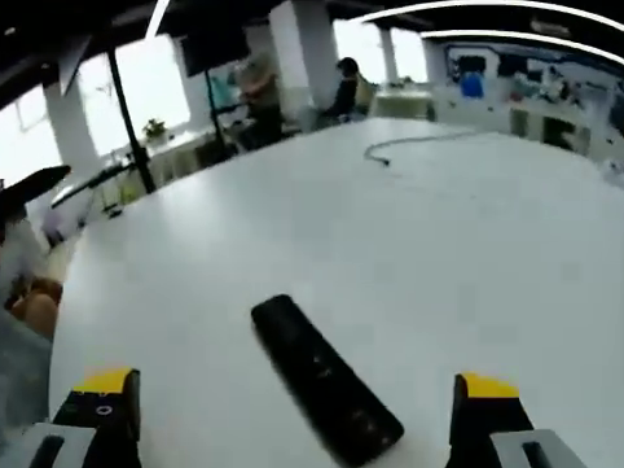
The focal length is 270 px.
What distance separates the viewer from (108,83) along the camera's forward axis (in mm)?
2261

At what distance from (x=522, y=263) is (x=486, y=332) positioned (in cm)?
10.7

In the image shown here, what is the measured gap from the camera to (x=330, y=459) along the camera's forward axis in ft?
0.38

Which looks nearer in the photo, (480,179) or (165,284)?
(165,284)

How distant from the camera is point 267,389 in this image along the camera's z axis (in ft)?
0.54

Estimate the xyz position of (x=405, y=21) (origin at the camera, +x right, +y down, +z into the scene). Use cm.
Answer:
(177.5, -384.1, 362.6)

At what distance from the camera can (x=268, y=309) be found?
0.690 feet

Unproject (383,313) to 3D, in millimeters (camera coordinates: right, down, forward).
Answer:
(58, 63, 209)

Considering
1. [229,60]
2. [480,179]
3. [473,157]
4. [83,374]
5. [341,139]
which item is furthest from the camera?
[229,60]

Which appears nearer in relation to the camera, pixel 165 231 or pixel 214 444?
pixel 214 444

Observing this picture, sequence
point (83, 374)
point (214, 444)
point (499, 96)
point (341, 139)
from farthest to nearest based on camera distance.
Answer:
point (499, 96) → point (341, 139) → point (83, 374) → point (214, 444)

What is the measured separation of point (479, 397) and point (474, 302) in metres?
0.14

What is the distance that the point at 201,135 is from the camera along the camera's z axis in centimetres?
194.9

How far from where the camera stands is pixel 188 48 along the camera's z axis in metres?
1.40

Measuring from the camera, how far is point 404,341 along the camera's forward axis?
0.18 m

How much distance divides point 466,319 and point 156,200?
675 mm

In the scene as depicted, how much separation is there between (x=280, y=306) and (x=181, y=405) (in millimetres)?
111

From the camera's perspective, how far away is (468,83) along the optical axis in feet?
7.70

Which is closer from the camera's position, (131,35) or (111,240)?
(111,240)

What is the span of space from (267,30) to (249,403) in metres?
4.46

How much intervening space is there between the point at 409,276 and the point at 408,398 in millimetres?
120

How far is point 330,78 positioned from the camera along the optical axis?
10.645 ft

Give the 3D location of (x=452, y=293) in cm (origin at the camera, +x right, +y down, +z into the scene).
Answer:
(12.2, 5.0, 21.1)
